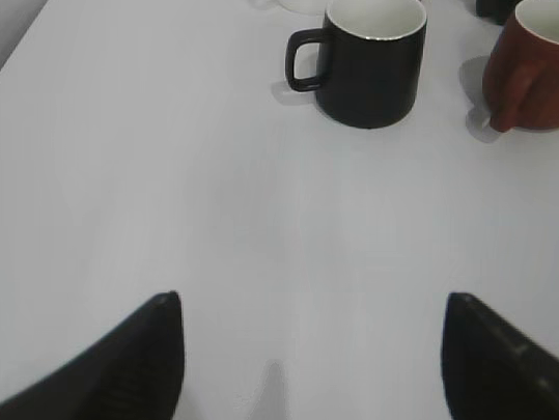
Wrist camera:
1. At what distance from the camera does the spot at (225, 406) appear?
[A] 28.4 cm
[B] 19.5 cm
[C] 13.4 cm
[A]
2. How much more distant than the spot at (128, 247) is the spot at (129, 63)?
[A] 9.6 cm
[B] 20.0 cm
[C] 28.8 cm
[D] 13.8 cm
[D]
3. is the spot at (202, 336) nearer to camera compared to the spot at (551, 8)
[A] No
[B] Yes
[B]
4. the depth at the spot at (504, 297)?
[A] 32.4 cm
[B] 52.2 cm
[A]
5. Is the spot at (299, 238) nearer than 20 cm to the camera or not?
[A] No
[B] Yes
[A]
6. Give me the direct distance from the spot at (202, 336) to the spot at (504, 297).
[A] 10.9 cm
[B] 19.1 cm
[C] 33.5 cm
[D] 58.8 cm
[B]
